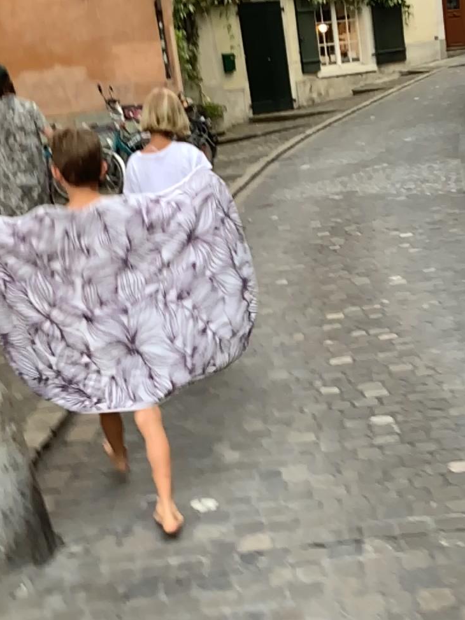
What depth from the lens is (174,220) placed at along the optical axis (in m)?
3.19

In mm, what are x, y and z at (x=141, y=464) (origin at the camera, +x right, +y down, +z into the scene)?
(-324, 550, 3634)

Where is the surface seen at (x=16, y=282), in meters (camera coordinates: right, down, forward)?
(-0.65, -0.08, 3.13)

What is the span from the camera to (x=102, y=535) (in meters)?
3.16

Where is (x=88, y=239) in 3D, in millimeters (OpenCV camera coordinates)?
(-430, -211, 3075)

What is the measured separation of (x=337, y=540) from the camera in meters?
2.96

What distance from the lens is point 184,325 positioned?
10.5ft

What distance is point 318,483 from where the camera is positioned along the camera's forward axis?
11.1 ft

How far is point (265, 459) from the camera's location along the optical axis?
3.63 metres

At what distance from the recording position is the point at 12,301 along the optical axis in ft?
10.3

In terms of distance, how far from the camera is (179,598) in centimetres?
274

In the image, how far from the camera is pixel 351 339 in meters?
4.84
